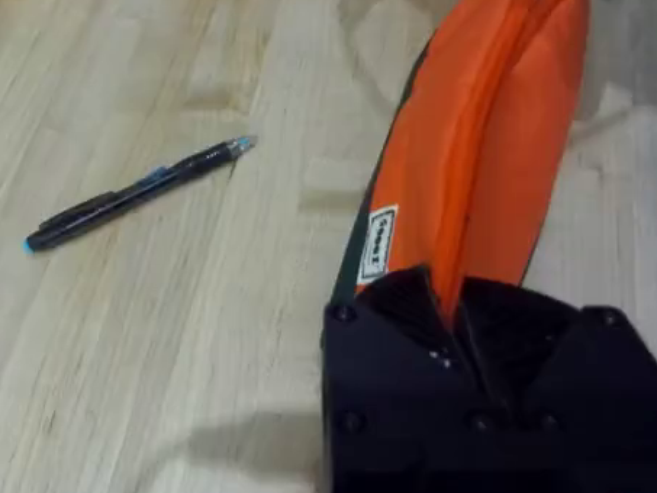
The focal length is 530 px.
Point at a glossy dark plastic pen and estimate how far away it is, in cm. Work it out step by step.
Position in the image: (138, 195)
Opposite edges: (25, 244), (256, 139)
Size in pixels = √((256 − 25)² + (244 − 139)²) = 254 px
Actual size ≈ 14.7 cm
Distance from the camera = focal length × actual size / size in pixels = 530 × 14.7 / 254 = 30.7 cm
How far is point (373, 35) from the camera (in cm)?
35.5
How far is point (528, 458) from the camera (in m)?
0.101
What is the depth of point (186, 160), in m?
0.316
